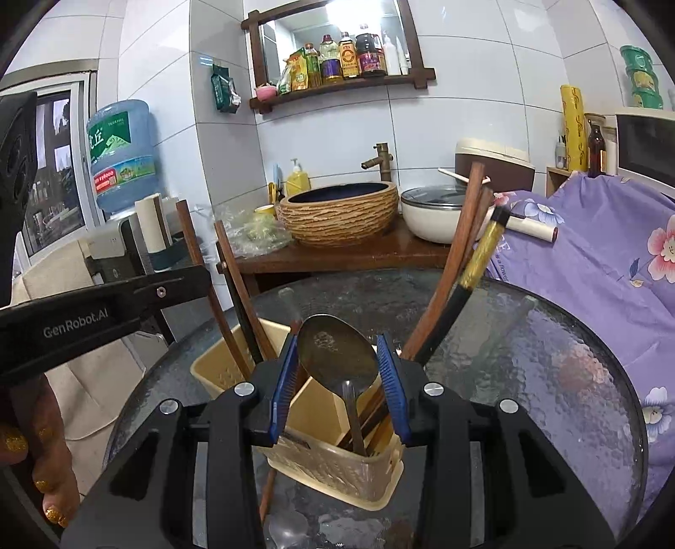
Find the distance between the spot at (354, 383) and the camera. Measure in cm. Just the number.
11.3
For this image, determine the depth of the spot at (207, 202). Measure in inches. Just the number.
30.6
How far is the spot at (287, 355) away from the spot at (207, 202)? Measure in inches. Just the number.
33.1
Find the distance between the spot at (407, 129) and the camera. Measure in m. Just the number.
0.890
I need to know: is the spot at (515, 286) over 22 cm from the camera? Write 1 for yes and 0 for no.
1
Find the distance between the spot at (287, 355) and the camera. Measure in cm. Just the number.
10.0
